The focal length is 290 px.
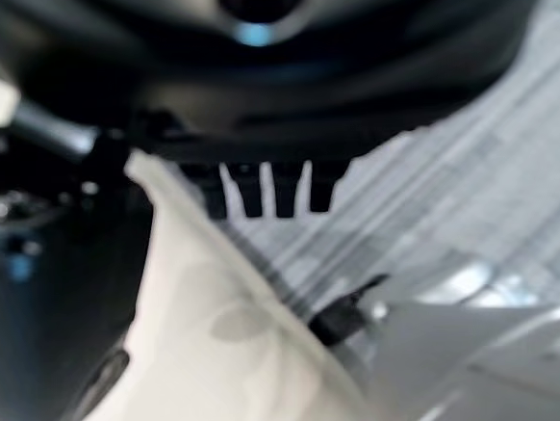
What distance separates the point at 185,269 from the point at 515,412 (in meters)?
0.200

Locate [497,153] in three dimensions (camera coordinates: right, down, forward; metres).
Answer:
(0.440, -0.114, 0.586)

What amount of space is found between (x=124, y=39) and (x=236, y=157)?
0.037 metres

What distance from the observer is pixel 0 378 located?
5.5 cm

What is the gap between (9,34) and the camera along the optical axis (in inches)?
1.73

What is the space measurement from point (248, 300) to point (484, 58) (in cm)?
21.9

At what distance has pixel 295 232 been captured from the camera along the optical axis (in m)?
0.646

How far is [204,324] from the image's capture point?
198 millimetres

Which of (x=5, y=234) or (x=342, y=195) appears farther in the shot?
(x=342, y=195)

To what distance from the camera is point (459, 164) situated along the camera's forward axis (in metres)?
0.599

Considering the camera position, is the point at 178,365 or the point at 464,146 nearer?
the point at 178,365

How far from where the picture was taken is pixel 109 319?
0.224ft

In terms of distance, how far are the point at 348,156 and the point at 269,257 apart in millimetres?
579

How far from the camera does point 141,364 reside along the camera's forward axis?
7.30 inches

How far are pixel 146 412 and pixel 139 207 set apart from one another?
0.174m

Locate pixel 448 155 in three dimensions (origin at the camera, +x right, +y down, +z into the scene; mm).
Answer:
(352, -114, 607)

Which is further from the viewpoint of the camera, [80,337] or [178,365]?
[178,365]

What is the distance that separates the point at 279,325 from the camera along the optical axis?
235mm

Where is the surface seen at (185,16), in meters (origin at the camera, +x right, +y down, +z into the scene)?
(-0.014, -0.028, 0.043)

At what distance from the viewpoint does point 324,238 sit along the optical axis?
2.073ft

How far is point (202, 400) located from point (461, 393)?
0.467 feet

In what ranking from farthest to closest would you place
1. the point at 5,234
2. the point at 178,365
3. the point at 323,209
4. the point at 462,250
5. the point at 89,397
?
1. the point at 462,250
2. the point at 178,365
3. the point at 323,209
4. the point at 89,397
5. the point at 5,234

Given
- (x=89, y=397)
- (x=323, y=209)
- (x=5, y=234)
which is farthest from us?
(x=323, y=209)
